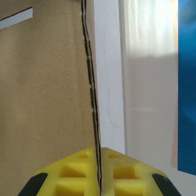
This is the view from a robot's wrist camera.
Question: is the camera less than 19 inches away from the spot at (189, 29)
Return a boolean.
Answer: True

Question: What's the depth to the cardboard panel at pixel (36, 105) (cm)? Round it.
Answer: 16 centimetres.

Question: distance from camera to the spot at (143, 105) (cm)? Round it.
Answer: 43 centimetres.

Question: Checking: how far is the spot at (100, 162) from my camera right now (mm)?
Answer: 72 millimetres.

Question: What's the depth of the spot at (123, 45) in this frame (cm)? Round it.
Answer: 43 centimetres.

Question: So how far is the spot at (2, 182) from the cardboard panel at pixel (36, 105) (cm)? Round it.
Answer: 12 centimetres.

